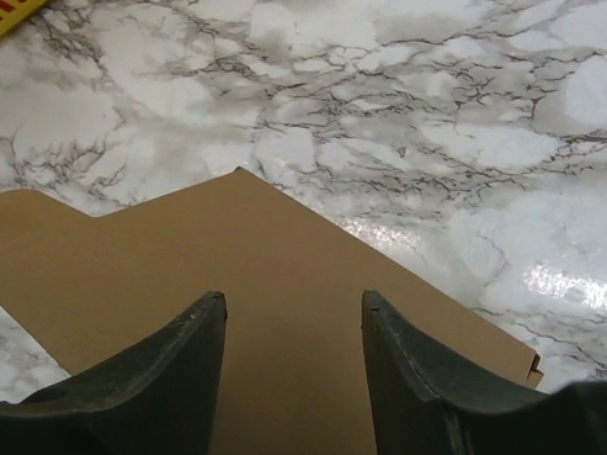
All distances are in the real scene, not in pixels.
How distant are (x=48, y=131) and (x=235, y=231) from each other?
23.6 cm

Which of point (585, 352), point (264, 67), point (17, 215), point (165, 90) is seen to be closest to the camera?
point (17, 215)

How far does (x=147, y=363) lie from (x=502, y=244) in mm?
223

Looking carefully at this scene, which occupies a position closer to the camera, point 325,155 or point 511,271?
point 511,271

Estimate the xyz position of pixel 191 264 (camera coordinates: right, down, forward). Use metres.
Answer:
(-0.048, 0.016, 0.209)

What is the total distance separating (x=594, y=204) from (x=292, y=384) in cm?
19.1

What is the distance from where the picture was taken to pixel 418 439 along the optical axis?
0.230ft

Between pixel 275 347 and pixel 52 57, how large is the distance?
1.128 feet

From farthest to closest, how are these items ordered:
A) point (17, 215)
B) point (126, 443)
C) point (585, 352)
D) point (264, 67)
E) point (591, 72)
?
point (264, 67)
point (591, 72)
point (585, 352)
point (17, 215)
point (126, 443)

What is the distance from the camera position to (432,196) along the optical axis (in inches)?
11.05

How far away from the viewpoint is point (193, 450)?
0.353ft

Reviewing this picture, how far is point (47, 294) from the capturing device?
0.565 ft

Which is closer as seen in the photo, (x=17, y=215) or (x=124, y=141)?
(x=17, y=215)

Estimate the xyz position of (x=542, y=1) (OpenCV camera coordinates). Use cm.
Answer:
(13.9, -13.1, 28.0)

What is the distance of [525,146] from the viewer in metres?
0.269

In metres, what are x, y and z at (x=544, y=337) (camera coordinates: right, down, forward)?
(0.127, 0.058, 0.249)

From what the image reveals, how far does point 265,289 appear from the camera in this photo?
21.1 centimetres

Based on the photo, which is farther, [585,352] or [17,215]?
[585,352]

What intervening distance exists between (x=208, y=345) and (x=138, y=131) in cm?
27.2

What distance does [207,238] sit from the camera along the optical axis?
0.229 meters

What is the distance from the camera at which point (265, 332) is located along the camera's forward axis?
18.9 cm

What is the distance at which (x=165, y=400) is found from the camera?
89mm

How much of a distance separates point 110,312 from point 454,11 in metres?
0.260
